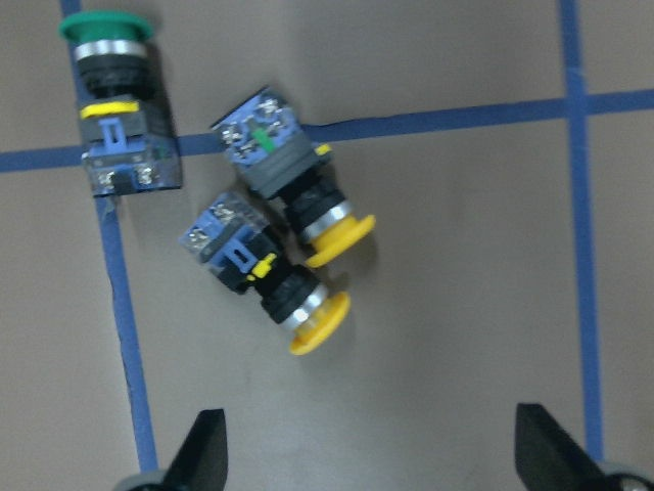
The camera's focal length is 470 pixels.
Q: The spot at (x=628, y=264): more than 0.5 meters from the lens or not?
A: No.
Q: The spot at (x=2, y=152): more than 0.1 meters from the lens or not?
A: Yes.
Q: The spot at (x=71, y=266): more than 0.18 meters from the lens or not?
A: Yes.
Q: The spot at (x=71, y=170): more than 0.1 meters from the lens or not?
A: Yes.
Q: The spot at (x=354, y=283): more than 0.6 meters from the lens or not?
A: No.
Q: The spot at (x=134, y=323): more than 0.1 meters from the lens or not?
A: Yes.
